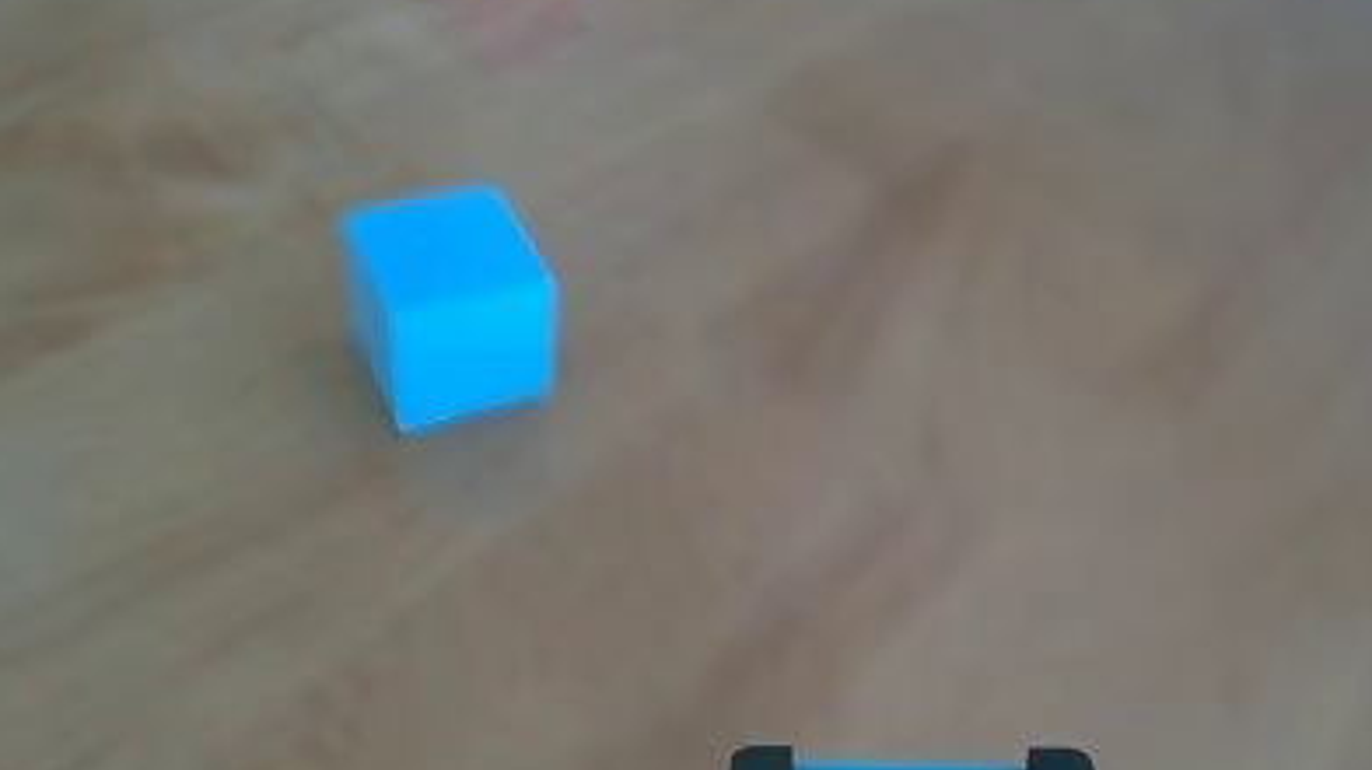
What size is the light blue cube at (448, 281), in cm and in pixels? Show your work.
Actual span ≈ 4.2 cm
Endpoints: (426, 194), (481, 412)
Span in the image = √((481 - 426)² + (412 - 194)²) = 225 px
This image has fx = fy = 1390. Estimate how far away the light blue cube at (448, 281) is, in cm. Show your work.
Distance = focal length × actual span / span in the image = 1390 × 4.2 / 225 = 25.9 cm
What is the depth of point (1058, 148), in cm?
36.1
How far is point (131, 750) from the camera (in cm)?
20.9
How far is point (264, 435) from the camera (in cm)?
25.4
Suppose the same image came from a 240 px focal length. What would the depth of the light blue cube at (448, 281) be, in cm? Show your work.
Distance = focal length × actual span / span in the image = 240 × 4.2 / 225 = 4.5 cm
